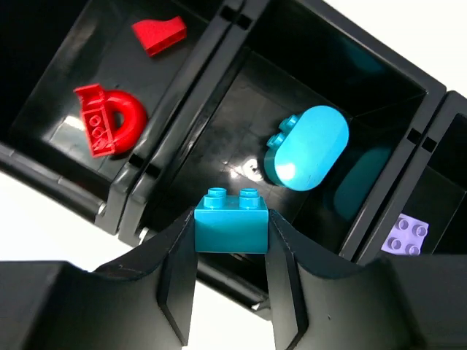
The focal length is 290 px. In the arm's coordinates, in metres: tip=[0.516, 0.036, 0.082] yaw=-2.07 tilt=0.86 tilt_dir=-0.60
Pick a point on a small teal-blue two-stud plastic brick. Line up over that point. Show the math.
Small teal-blue two-stud plastic brick: pixel (230, 232)
Spot straight below the gripper: (231, 214)
Offset right in the image: about -0.003 m
Offset up in the image: about -0.005 m
Image right, in the arm's axes = (cos(yaw), sin(yaw)) = (cos(-2.07), sin(-2.07)) = (-0.479, -0.878)
Image up, in the arm's axes = (-sin(yaw), cos(yaw)) = (0.878, -0.479)
Move = offset right * image right + offset up * image up = -0.003 * (-0.479, -0.878) + (-0.005) * (0.878, -0.479) = (-0.003, 0.005) m
Target = tip + move = (0.516, 0.036) + (-0.003, 0.005) = (0.513, 0.041) m
Distance to move = sqrt((-0.003)^2 + 0.005^2) = 0.006 m
Lined up already (within 0.02 m)? 0.006 < 0.02, so yes
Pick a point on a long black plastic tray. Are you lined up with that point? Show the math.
Long black plastic tray: pixel (188, 103)
Spot straight below the gripper: (231, 214)
Offset right in the image: about -0.021 m
Offset up in the image: about 0.056 m
Image right, in the arm's axes = (cos(yaw), sin(yaw)) = (cos(-2.07), sin(-2.07)) = (-0.479, -0.878)
Image up, in the arm's axes = (-sin(yaw), cos(yaw)) = (0.878, -0.479)
Move = offset right * image right + offset up * image up = -0.021 * (-0.479, -0.878) + 0.056 * (0.878, -0.479) = (0.059, -0.008) m
Target = tip + move = (0.516, 0.036) + (0.059, -0.008) = (0.575, 0.028) m
Distance to move = sqrt(0.059^2 + (-0.008)^2) = 0.060 m
Lined up (within 0.02 m)? 0.060 >= 0.02, so no
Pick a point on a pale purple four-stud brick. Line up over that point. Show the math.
Pale purple four-stud brick: pixel (406, 235)
Spot straight below the gripper: (231, 214)
Offset right in the image: about 0.139 m
Offset up in the image: about -0.027 m
Image right, in the arm's axes = (cos(yaw), sin(yaw)) = (cos(-2.07), sin(-2.07)) = (-0.479, -0.878)
Image up, in the arm's axes = (-sin(yaw), cos(yaw)) = (0.878, -0.479)
Move = offset right * image right + offset up * image up = 0.139 * (-0.479, -0.878) + (-0.027) * (0.878, -0.479) = (-0.090, -0.109) m
Target = tip + move = (0.516, 0.036) + (-0.090, -0.109) = (0.426, -0.073) m
Distance to move = sqrt((-0.090)^2 + (-0.109)^2) = 0.141 m
Lined up already (within 0.02 m)? 0.141 >= 0.02, so no
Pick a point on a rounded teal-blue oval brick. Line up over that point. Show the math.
Rounded teal-blue oval brick: pixel (310, 146)
Spot straight below the gripper: (231, 214)
Offset right in the image: about 0.056 m
Offset up in the image: about 0.039 m
Image right, in the arm's axes = (cos(yaw), sin(yaw)) = (cos(-2.07), sin(-2.07)) = (-0.479, -0.878)
Image up, in the arm's axes = (-sin(yaw), cos(yaw)) = (0.878, -0.479)
Move = offset right * image right + offset up * image up = 0.056 * (-0.479, -0.878) + 0.039 * (0.878, -0.479) = (0.007, -0.068) m
Target = tip + move = (0.516, 0.036) + (0.007, -0.068) = (0.523, -0.032) m
Distance to move = sqrt(0.007^2 + (-0.068)^2) = 0.068 m
Lined up already (within 0.02 m)? 0.068 >= 0.02, so no
